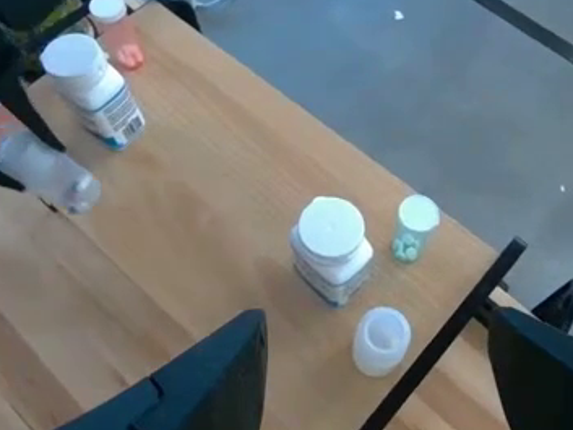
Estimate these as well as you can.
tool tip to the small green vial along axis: 22.4 centimeters
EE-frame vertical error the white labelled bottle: 2.9 centimeters up
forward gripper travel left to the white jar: 18.8 centimeters
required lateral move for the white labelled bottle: Left
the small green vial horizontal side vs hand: Right
